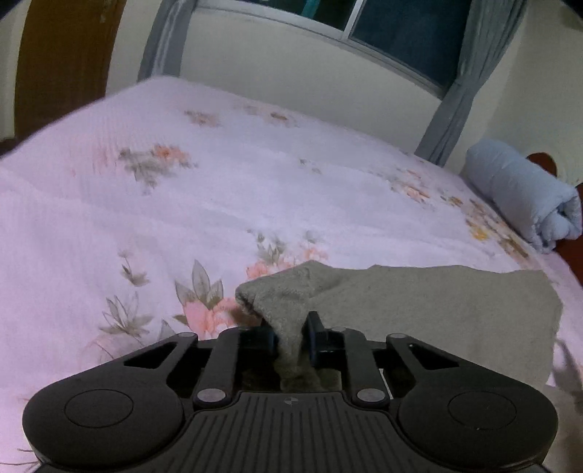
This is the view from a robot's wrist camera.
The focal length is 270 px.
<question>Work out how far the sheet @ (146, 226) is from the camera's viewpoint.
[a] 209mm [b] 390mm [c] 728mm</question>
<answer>[a] 209mm</answer>
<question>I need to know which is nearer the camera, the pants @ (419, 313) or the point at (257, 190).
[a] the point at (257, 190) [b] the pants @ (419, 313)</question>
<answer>[b] the pants @ (419, 313)</answer>
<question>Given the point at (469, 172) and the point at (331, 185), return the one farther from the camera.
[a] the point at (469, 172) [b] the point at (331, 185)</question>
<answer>[a] the point at (469, 172)</answer>
